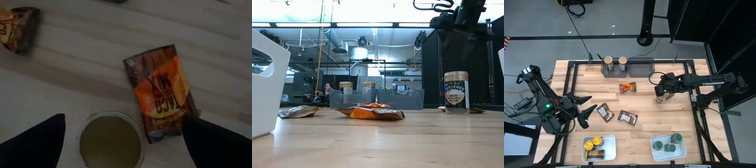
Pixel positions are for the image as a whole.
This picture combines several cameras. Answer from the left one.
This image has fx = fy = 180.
jaw alignment to the tan-lidded jar at 110,144:
left by 9 mm, down by 42 mm
the tan-lidded jar at 110,144 ahead of fingertips along the tool axis:
33 mm
the orange packet at 161,93 z-depth:
248 mm
the orange packet at 161,93 sideways distance from gripper:
right by 60 mm
